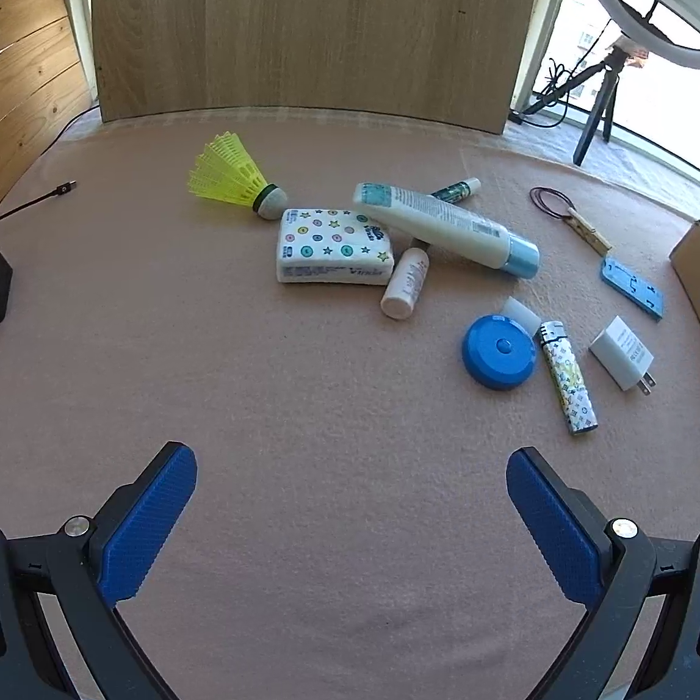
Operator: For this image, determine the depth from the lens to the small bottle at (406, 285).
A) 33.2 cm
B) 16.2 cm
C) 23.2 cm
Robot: C
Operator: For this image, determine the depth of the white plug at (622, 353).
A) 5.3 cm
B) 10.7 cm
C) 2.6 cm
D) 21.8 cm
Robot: D
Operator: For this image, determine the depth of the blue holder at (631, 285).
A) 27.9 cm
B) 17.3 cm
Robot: A
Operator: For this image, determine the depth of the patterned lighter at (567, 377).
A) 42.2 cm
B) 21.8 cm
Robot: B
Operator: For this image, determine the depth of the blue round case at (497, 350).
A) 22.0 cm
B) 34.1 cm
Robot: A
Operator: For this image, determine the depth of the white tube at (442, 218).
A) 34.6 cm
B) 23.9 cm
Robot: B
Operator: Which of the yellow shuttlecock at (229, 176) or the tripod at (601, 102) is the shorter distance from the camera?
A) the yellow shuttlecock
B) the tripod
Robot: A
